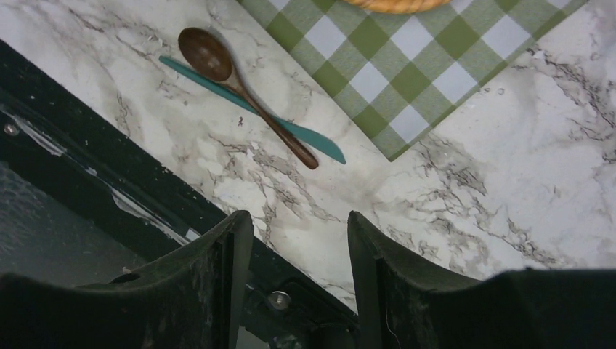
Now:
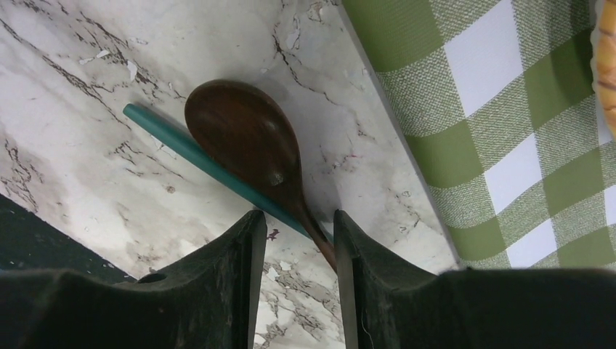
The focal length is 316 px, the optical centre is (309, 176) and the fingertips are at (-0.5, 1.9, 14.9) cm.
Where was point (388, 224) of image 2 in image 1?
[296, 97]
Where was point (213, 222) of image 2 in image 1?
[209, 120]
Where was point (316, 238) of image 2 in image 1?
[265, 117]
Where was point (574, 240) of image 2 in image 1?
[397, 74]
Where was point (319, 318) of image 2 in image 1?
[292, 192]
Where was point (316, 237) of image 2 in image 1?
[264, 116]
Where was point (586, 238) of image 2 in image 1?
[403, 72]
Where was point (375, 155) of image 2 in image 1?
[270, 54]
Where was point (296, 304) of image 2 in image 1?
[272, 180]
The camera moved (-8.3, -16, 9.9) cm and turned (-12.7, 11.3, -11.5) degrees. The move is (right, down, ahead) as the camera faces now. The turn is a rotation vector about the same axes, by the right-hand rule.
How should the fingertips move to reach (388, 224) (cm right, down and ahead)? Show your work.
Same point in image 1: (296, 97)
Lens distortion: small
Corrected for the turn = (296, 97) rotated by (12.7, -11.3, 11.5) degrees = (254, 6)
Shift in y = 6 - 224 = -218 px
Pixels from centre = 6 - 176 = -170 px
Depth = (focal length * move down - pixels from centre * move ahead) / shift = (316 * (-16) - (-170) * 9.9) / (-218) = (-5056 - (-1683)) / (-218) = -3373 / (-218) = 15.5 cm
Right of the camera = (x - centre x) * depth / focal length = (388 - 309) * 15.5 / 316 = 3.9 cm
Down from the camera = (y - centre y) * depth / focal length = (224 - 176) * 15.5 / 316 = 2.4 cm
Offset = (right, down, depth) - fingertips = (3.9, 2.4, 15.5) - (-0.5, 1.9, 14.9) = (4.4, 0.5, 0.6) cm
Would closing now pinch that exact spot? maybe
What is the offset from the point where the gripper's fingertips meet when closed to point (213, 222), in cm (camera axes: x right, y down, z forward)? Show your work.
Same point in image 1: (209, 120)
Lens distortion: small
Corrected for the turn = (209, 120) rotated by (12.7, -11.3, 11.5) degrees = (147, 5)
Shift in y = 5 - 222 = -217 px
Pixels from centre = 5 - 176 = -171 px
Depth = (focal length * move down - pixels from centre * move ahead) / shift = (316 * (-16) - (-171) * 9.9) / (-217) = (-5056 - (-1692.9)) / (-217) = -3363.1 / (-217) = 15.5 cm
Right of the camera = (x - centre x) * depth / focal length = (213 - 309) * 15.5 / 316 = -4.7 cm
Down from the camera = (y - centre y) * depth / focal length = (222 - 176) * 15.5 / 316 = 2.3 cm
Offset = (right, down, depth) - fingertips = (-4.7, 2.3, 15.5) - (-0.5, 1.9, 14.9) = (-4.2, 0.4, 0.6) cm
Would closing now pinch that exact spot? maybe
